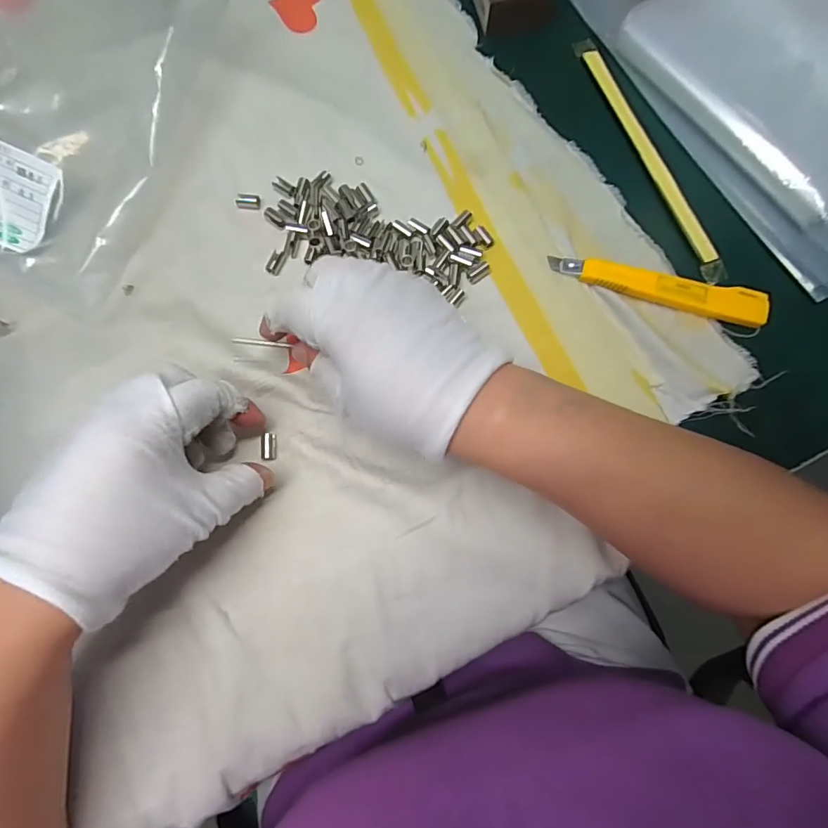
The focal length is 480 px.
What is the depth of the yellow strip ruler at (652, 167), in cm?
32.3
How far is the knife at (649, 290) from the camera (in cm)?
29.7
